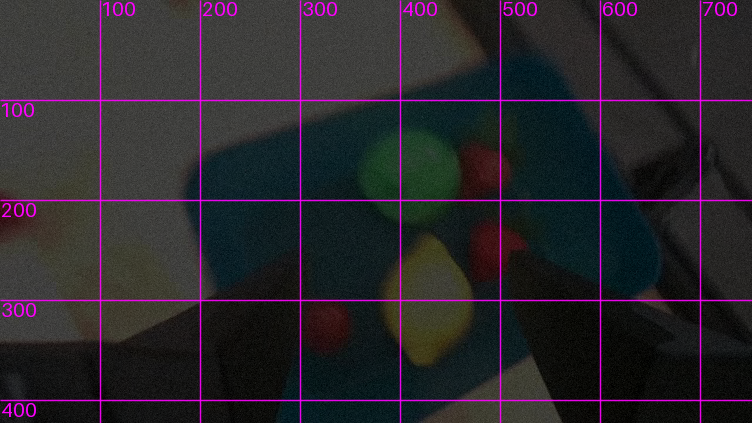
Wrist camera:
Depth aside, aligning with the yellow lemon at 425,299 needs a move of 1.2 centimetres right and 4.3 centimetres down.
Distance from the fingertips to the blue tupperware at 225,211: 12.1 centimetres.
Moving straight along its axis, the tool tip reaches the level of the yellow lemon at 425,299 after 5.0 centimetres.
